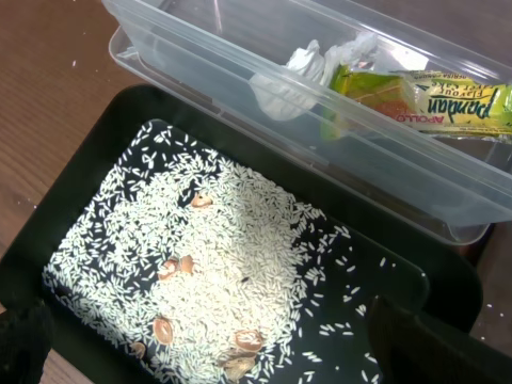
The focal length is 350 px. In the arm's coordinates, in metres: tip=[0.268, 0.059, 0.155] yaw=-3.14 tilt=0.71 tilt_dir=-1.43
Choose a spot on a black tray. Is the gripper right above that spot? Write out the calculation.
Black tray: pixel (143, 105)
Where the gripper would land: (229, 294)
Error right in the picture ≈ -0.067 m
Error up in the picture ≈ 0.142 m
Picture right, in the arm's axes = (cos(yaw), sin(yaw)) = (cos(-3.14), sin(-3.14)) = (-1.000, -0.002)
Picture up, in the arm's axes = (-sin(yaw), cos(yaw)) = (0.002, -1.000)
Move = error right · picture right + error up · picture up = -0.067 · (-1.000, -0.002) + 0.142 · (0.002, -1.000) = (0.067, -0.142) m
Target = tip + move = (0.268, 0.059) + (0.067, -0.142) = (0.335, -0.083) m
Distance to move = √(0.067² + (-0.142)²) = 0.157 m
Lined up (within 0.02 m)? 0.157 ≥ 0.02, so no
